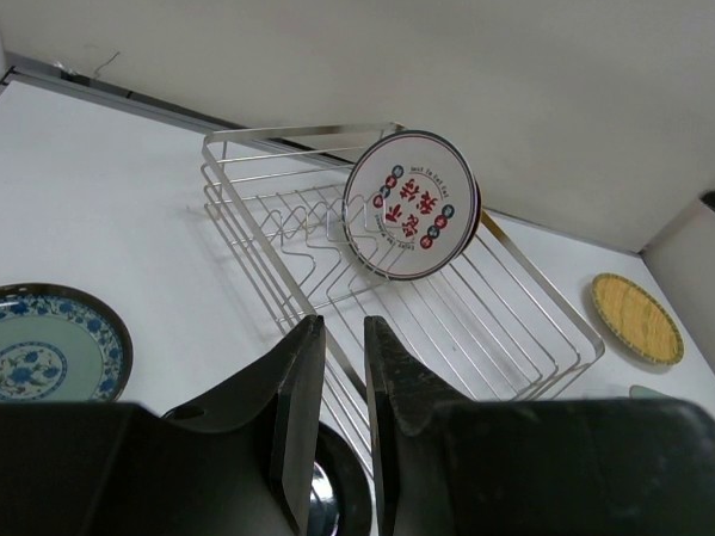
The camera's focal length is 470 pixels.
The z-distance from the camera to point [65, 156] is 53.3 cm.
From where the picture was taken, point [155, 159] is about 58.7 cm away.
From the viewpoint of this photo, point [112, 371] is 39.6 cm away.
